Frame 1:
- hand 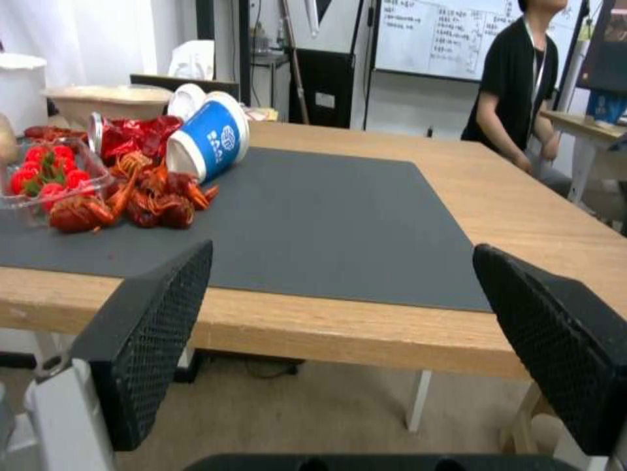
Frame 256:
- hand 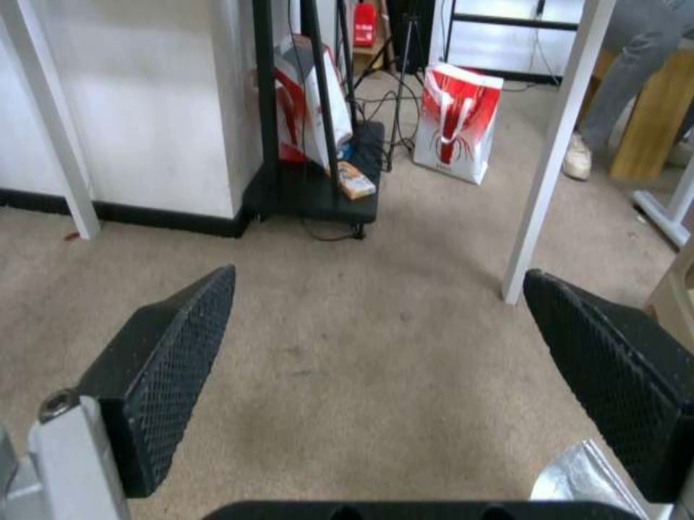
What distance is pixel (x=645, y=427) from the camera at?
about 0.076 metres
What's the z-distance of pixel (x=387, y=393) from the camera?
about 0.731 metres
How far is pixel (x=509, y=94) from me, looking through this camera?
about 2.408 metres
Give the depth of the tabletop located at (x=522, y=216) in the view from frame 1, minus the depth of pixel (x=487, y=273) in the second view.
-0.610 metres
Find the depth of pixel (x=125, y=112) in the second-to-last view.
about 0.513 metres
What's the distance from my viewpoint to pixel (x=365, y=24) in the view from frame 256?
about 2.309 metres
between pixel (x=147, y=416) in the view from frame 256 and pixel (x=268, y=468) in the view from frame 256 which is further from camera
pixel (x=268, y=468) in the view from frame 256
